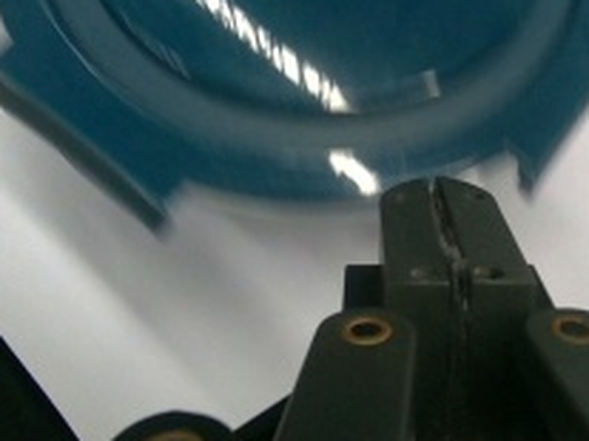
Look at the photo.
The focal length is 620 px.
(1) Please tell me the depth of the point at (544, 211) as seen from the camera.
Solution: 7.5 inches
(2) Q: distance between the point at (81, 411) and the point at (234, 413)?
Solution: 1.6 inches
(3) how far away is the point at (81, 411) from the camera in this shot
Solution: 7.0 inches
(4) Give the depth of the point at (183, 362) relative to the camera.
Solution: 7.1 inches
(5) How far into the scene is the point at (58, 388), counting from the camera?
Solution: 7.1 inches
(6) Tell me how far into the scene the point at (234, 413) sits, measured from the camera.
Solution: 7.0 inches
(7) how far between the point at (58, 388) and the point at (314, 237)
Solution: 3.2 inches
